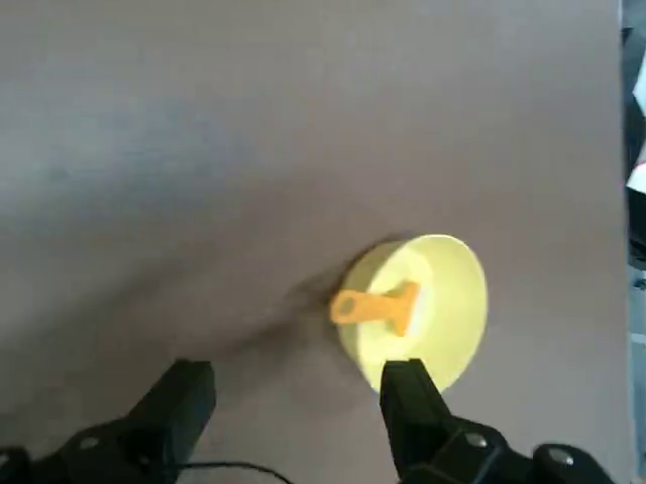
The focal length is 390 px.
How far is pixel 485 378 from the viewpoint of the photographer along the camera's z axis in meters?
0.385

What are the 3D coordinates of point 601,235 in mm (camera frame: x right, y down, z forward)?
(331, -13, 466)

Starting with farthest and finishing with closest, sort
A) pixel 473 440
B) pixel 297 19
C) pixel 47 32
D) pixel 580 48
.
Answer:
pixel 580 48, pixel 297 19, pixel 47 32, pixel 473 440

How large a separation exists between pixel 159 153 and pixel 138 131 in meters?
0.015

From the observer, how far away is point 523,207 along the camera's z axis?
37.9 cm

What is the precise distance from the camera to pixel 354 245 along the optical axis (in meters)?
0.283

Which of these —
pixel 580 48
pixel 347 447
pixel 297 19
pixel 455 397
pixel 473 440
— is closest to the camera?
pixel 473 440

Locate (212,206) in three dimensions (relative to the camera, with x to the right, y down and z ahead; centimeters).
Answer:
(-6.6, -2.3, 22.8)

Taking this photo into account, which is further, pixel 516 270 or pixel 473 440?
pixel 516 270

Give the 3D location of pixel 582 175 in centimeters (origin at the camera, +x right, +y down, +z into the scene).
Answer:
(28.3, -7.8, 42.7)

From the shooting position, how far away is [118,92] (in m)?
0.197

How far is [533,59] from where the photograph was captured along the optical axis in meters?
0.359

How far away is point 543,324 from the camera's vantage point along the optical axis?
1.398 ft

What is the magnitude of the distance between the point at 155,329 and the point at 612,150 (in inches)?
20.28

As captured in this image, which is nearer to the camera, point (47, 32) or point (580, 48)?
point (47, 32)

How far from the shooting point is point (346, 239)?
0.279 meters

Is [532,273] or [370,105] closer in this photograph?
[370,105]

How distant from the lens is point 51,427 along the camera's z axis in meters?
0.200

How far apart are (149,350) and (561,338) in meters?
0.442

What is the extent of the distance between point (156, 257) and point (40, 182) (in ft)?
0.211

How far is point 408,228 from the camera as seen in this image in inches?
12.07

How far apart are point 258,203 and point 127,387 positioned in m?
0.129

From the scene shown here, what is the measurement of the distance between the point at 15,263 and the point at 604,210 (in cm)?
55.6
